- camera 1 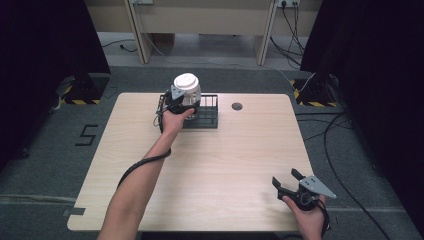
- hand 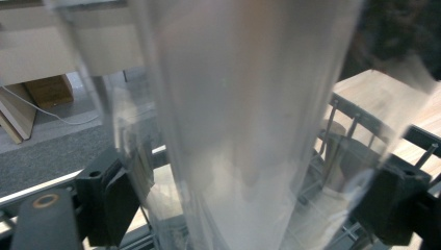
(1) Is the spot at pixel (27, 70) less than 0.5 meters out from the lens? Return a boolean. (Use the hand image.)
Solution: false
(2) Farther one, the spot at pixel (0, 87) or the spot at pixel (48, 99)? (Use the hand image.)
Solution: the spot at pixel (48, 99)
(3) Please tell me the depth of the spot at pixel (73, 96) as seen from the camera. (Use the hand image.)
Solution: roughly 1.68 meters
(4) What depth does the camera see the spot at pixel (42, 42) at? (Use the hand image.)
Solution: roughly 1.14 meters
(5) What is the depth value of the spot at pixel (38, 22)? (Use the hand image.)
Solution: roughly 1.09 meters
